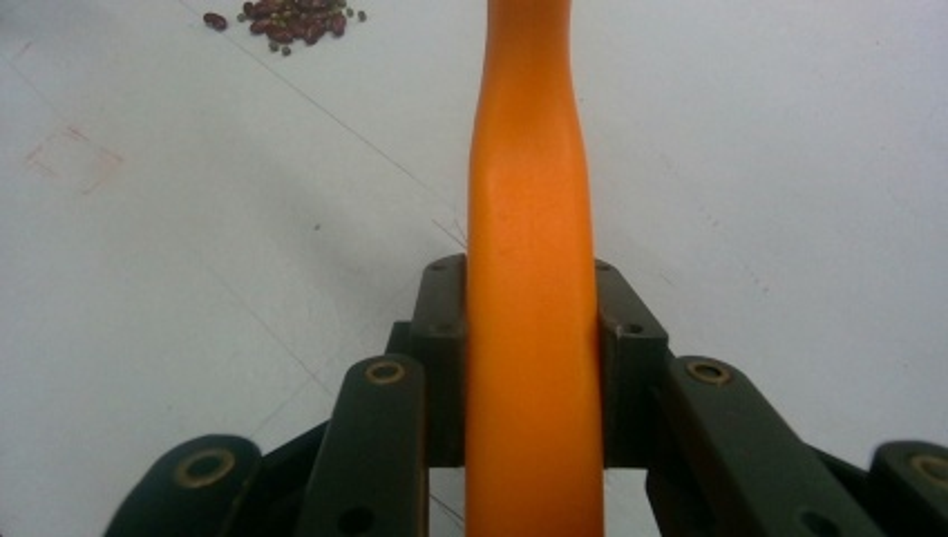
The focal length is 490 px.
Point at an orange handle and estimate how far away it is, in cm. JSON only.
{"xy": [535, 426], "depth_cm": 7.6}
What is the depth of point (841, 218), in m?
0.21
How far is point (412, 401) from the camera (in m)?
0.07
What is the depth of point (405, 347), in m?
0.08
